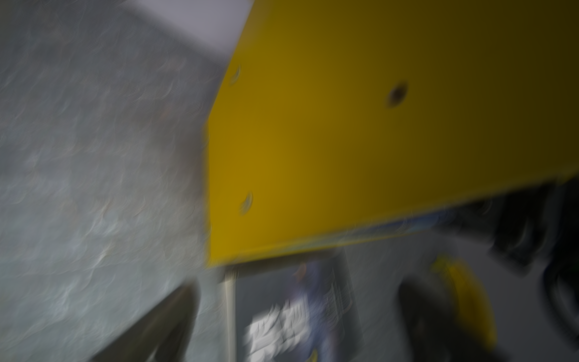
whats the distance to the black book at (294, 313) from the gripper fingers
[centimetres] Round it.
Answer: 22 centimeters from the fingertips.
